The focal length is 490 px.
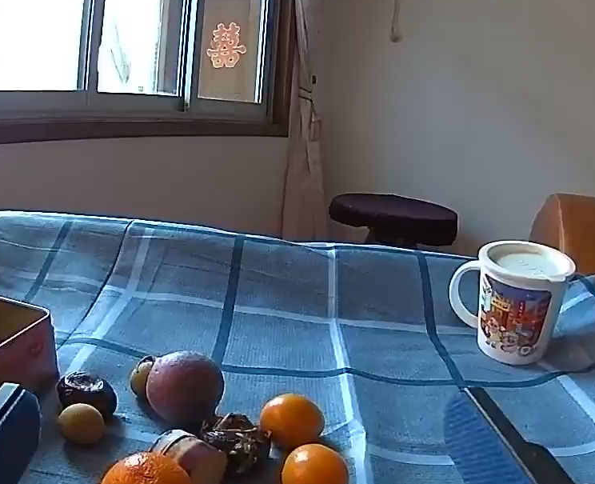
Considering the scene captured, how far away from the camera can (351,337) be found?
0.455 m

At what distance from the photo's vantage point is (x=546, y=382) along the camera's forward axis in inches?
15.39

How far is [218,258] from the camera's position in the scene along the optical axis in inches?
20.65

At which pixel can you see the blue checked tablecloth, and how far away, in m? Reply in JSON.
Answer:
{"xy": [395, 337], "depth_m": 0.469}

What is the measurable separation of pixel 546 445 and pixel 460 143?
7.623 feet

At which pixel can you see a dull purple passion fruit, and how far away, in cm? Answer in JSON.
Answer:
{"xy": [185, 385], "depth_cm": 28.4}

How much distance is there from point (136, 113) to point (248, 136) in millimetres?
685

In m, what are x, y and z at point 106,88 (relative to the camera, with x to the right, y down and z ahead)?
(-0.685, -0.567, 1.636)

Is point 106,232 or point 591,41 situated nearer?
point 106,232

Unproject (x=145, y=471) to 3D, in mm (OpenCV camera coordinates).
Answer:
(-66, 104, 196)

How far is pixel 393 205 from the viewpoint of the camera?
2.264m

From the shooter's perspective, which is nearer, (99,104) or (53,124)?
(53,124)

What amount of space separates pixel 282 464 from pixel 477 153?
2400 mm

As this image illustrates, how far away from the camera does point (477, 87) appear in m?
2.332

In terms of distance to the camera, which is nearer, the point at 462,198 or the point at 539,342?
the point at 539,342

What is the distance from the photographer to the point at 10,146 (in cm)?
123.8

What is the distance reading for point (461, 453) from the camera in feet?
0.345

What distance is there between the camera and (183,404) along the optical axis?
28.2cm

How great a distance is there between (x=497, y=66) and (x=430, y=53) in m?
0.369
